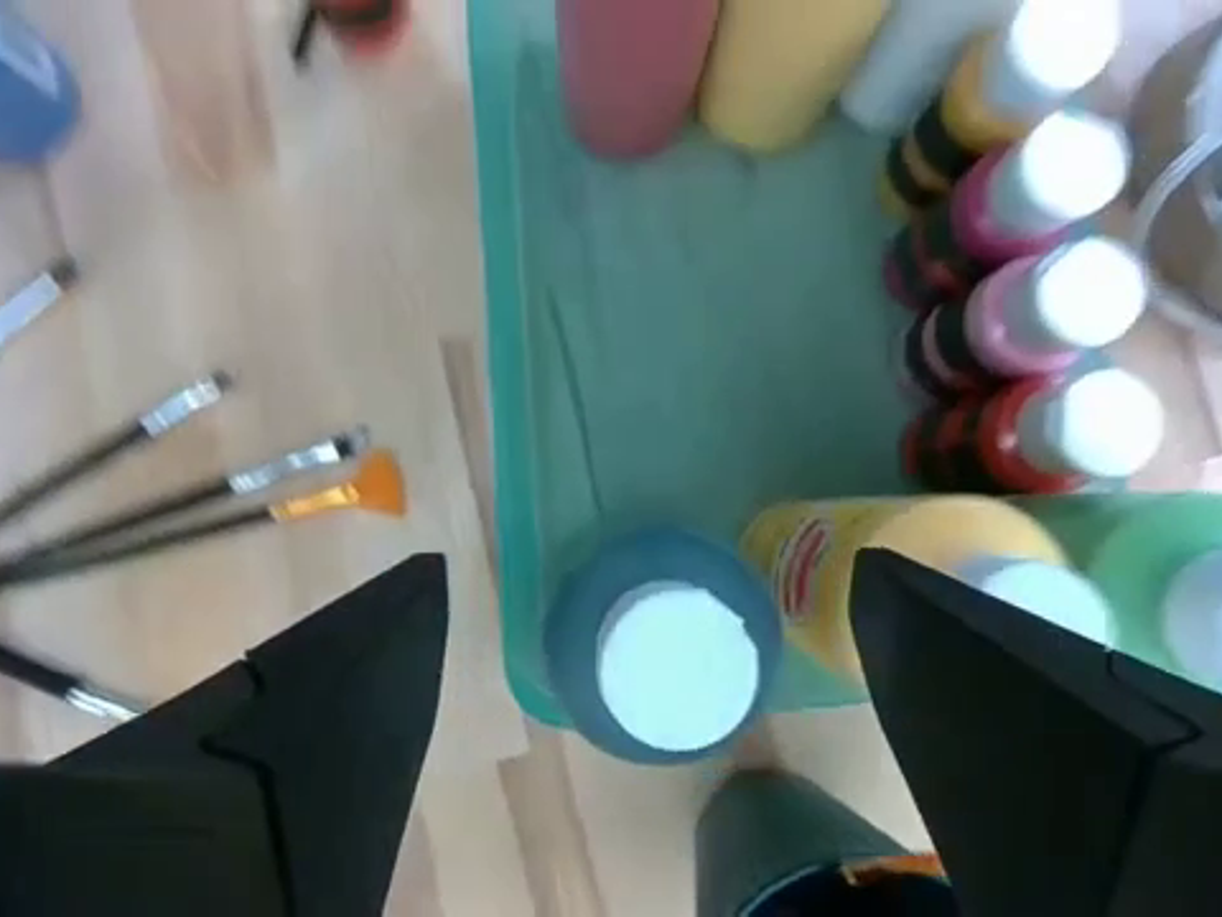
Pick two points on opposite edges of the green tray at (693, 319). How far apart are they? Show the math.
Physical span ≈ 15.0 cm
Edges: (490, 364), (889, 343)
Apparent span = √((889 - 490)² + (364 - 343)²) = 400 px
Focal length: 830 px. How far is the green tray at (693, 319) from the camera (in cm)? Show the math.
Depth = focal length × physical span / apparent span = 830 × 15.0 / 400 = 31.1 cm
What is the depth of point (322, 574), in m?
0.30
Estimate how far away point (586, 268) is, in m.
0.31
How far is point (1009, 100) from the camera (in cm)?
22.3
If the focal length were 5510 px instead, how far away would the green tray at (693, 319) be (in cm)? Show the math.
Depth = focal length × physical span / apparent span = 5510 × 15.0 / 400 = 206.6 cm
